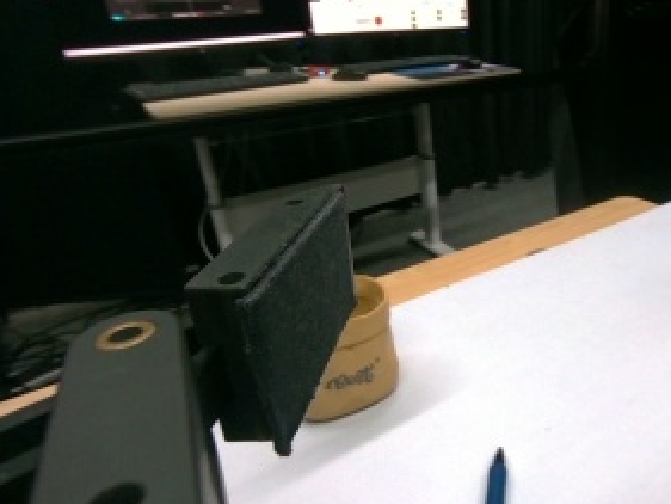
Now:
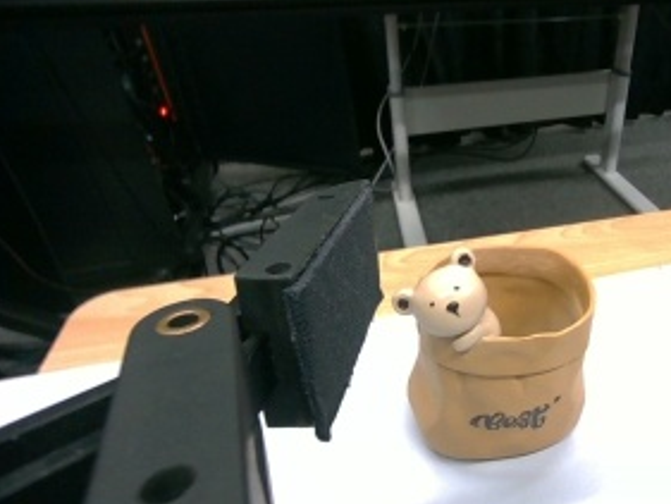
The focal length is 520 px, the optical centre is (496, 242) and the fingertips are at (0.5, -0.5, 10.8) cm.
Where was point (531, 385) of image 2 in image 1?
[358, 352]
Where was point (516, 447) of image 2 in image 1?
[359, 400]
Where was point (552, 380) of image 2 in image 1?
[372, 347]
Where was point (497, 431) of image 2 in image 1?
[344, 389]
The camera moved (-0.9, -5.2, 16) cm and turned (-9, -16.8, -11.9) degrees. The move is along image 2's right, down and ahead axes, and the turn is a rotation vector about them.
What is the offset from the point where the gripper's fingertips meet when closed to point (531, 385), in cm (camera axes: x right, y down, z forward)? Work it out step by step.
Match in image 1: (358, 352)
Lens distortion: small
Corrected for the turn = (358, 352) rotated by (9, 16.8, 11.9) degrees = (504, 253)
Disparity in y = 253 - 385 = -132 px
Pixels from centre = 253 - 242 = 11 px
Depth = (focal length × move down - pixels from centre × move ahead) / disparity = (520 × (-5.2) - 11 × 16) / (-132) = (-2704 - 176) / (-132) = -2880 / (-132) = 21.8 cm
Right of the camera = (x - centre x) × depth / focal length = (531 - 496) × 21.8 / 520 = 1.5 cm
Down from the camera = (y - centre y) × depth / focal length = (385 - 242) × 21.8 / 520 = 6.0 cm
From the fingertips = (right, down, depth) - fingertips = (1.5, 6.0, 21.8) - (0.5, -0.5, 10.8) = (1.0, 6.5, 11.0) cm
Is that point where the fingertips would close? no
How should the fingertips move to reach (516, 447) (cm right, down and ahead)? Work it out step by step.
Match in image 1: (359, 400)
Lens distortion: small
Corrected for the turn = (359, 400) rotated by (9, 16.8, 11.9) degrees = (496, 296)
Disparity in y = 296 - 447 = -151 px
Pixels from centre = 296 - 242 = 54 px
Depth = (focal length × move down - pixels from centre × move ahead) / disparity = (520 × (-5.2) - 54 × 16) / (-151) = (-2704 - 864) / (-151) = -3568 / (-151) = 23.6 cm
Right of the camera = (x - centre x) × depth / focal length = (516 - 496) × 23.6 / 520 = 0.9 cm
Down from the camera = (y - centre y) × depth / focal length = (447 - 242) × 23.6 / 520 = 9.3 cm
From the fingertips = (right, down, depth) - fingertips = (0.9, 9.3, 23.6) - (0.5, -0.5, 10.8) = (0.4, 9.8, 12.8) cm
Is that point where the fingertips would close? no
